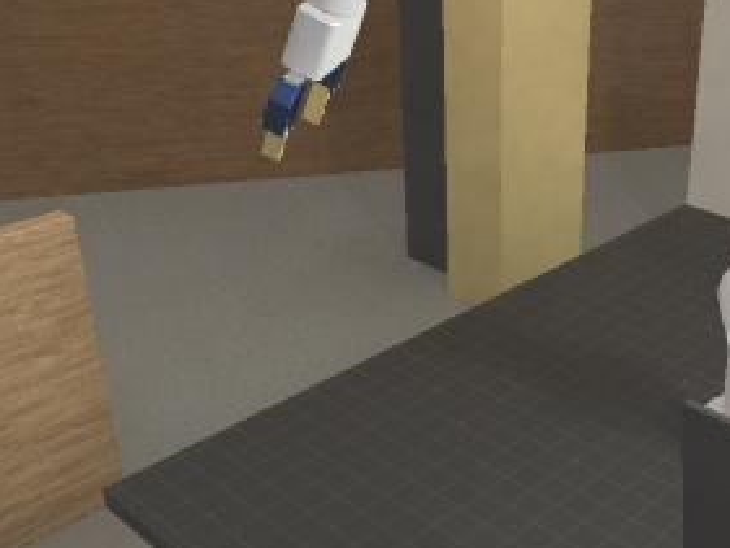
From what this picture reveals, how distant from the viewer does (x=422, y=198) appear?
2.963 m

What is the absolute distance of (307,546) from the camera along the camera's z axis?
3.331 feet

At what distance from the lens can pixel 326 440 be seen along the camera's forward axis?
117.1 cm

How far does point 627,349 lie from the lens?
130.4 centimetres
